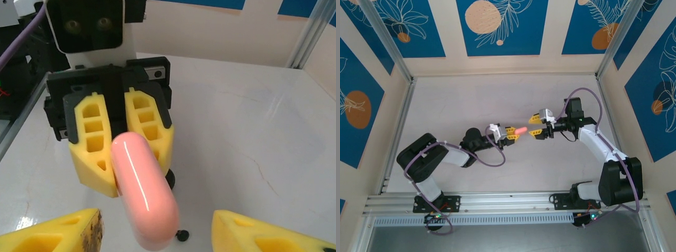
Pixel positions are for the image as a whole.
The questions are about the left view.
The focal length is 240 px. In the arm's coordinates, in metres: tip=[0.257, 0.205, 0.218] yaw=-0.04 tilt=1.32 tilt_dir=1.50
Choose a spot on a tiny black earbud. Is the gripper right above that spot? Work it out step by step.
Tiny black earbud: pixel (183, 236)
Going straight down, the gripper lands at: (152, 238)
Error right in the image ≈ 0.060 m
Error up in the image ≈ 0.092 m
Image right, in the arm's axes = (cos(yaw), sin(yaw)) = (cos(-0.04), sin(-0.04)) = (0.999, -0.040)
Image up, in the arm's axes = (-sin(yaw), cos(yaw)) = (0.040, 0.999)
Move = error right × image right + error up × image up = 0.060 × (0.999, -0.040) + 0.092 × (0.040, 0.999) = (0.064, 0.090) m
Goal = tip + move = (0.257, 0.205) + (0.064, 0.090) = (0.321, 0.295) m
Distance to move = √(0.064² + 0.090²) = 0.110 m
Lined up (within 0.02 m)? 0.110 ≥ 0.02, so no
